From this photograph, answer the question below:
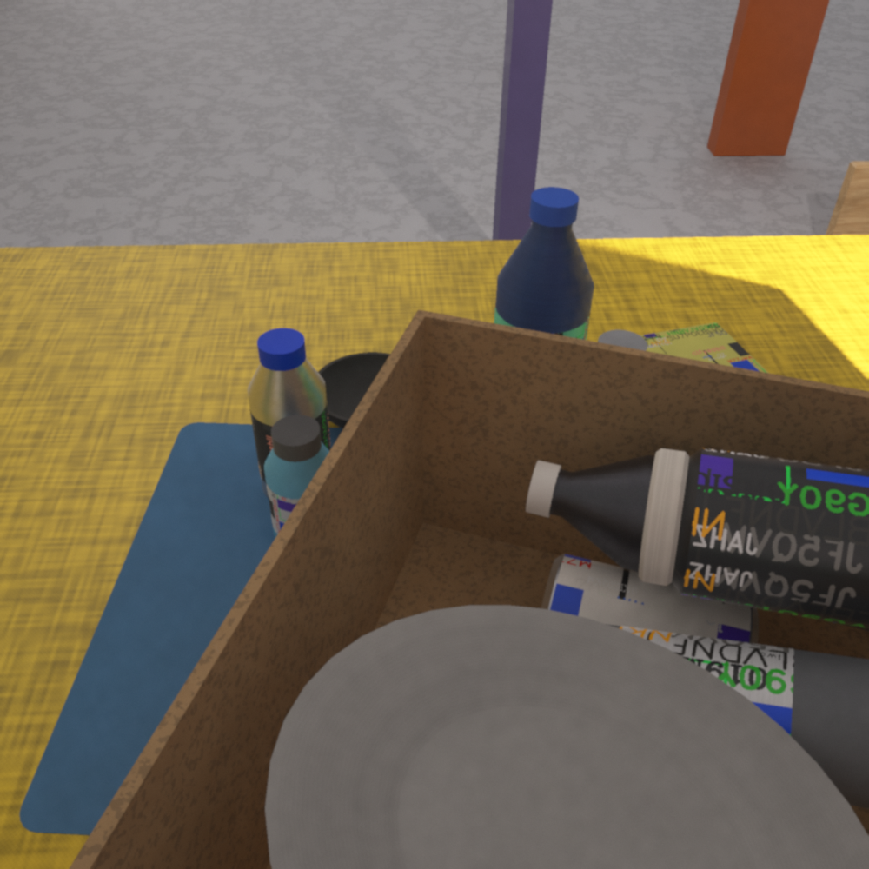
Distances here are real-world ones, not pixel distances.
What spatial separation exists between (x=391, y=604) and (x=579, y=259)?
0.826 ft

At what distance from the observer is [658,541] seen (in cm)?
37.5

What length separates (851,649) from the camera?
1.692ft

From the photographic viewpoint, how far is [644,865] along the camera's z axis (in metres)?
0.288

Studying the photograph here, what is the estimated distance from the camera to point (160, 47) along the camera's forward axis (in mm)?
3440

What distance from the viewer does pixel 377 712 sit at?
12.47 inches

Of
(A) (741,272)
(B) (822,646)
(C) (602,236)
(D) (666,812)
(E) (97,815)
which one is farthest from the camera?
(C) (602,236)

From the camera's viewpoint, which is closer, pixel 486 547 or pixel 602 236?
pixel 486 547

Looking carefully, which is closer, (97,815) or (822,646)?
(97,815)

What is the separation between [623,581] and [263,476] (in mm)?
267

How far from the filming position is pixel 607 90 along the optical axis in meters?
3.119

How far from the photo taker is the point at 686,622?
43.9cm

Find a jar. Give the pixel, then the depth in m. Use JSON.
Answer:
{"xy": [759, 533], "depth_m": 0.360}

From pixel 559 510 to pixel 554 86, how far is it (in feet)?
9.876

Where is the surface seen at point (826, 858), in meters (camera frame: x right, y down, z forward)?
(0.135, 0.145, 0.293)

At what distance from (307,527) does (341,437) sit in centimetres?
5.2

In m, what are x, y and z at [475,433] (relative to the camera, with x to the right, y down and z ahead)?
(0.025, -0.001, 0.526)

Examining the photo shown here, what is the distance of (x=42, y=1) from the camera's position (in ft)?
12.966
